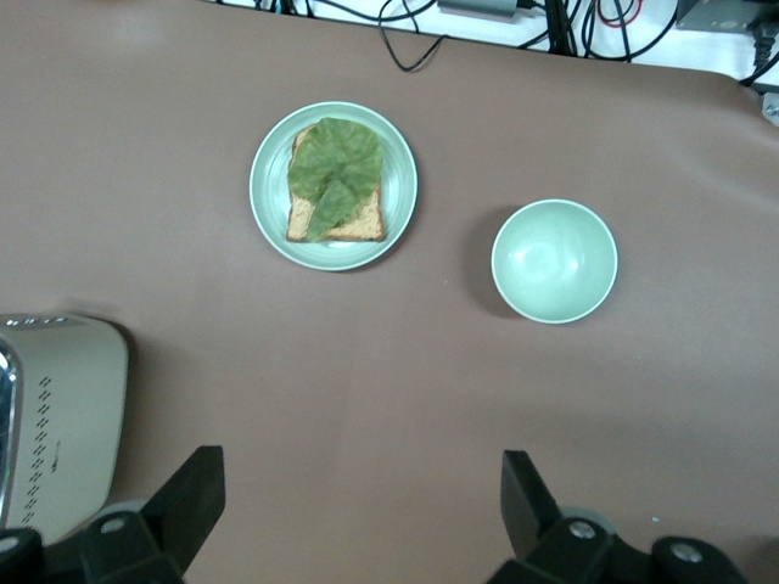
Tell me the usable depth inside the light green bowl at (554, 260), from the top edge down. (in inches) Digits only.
2
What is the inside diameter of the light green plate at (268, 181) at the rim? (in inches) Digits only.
7
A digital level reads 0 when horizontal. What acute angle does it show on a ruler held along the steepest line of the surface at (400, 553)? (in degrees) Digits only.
0
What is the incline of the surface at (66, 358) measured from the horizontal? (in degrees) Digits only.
88
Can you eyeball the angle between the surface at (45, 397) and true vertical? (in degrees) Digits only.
2
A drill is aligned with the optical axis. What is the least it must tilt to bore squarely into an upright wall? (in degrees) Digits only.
86
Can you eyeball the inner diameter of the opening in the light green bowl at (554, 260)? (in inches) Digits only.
5
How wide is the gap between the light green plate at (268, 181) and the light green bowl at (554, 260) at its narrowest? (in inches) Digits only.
4
